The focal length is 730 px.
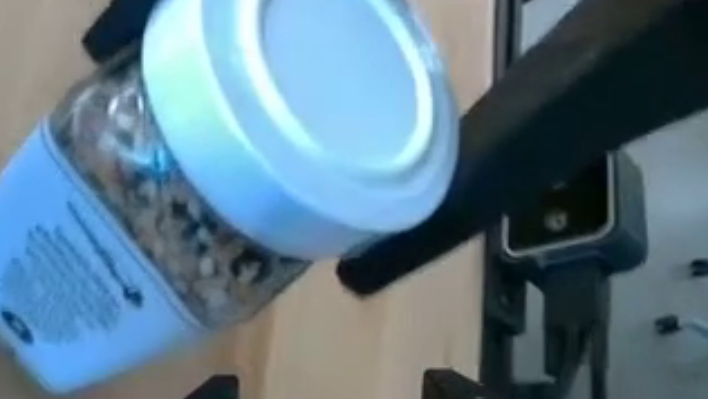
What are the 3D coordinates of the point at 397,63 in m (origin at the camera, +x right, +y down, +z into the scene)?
(0.005, -0.018, 0.101)

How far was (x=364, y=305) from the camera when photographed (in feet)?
0.80

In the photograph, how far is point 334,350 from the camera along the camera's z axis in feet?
0.75

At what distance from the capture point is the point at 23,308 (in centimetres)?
12.4

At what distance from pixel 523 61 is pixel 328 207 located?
5.0 centimetres

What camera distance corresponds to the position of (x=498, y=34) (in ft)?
1.20

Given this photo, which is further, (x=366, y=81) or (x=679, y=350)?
(x=679, y=350)

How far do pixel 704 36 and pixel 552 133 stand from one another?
2.1 cm

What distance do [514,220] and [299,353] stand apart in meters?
0.12

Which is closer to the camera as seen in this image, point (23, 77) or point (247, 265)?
point (247, 265)

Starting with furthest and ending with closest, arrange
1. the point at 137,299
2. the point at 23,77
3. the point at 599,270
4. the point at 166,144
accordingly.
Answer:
the point at 599,270 > the point at 23,77 > the point at 137,299 > the point at 166,144

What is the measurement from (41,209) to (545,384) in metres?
0.22

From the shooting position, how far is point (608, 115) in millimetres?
102

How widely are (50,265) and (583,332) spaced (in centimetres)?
21.1

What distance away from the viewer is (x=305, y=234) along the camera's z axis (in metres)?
0.09

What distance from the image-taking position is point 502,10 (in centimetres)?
37.9

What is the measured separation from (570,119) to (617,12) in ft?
0.06

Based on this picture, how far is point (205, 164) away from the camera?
0.08 metres

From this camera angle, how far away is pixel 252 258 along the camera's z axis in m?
0.09

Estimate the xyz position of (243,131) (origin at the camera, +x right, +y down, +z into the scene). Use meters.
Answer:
(-0.012, -0.007, 0.078)

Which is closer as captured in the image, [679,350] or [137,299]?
[137,299]

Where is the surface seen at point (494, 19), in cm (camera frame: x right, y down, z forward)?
(6.5, -8.6, 37.0)

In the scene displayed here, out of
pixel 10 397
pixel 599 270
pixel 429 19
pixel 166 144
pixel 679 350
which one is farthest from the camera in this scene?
pixel 679 350
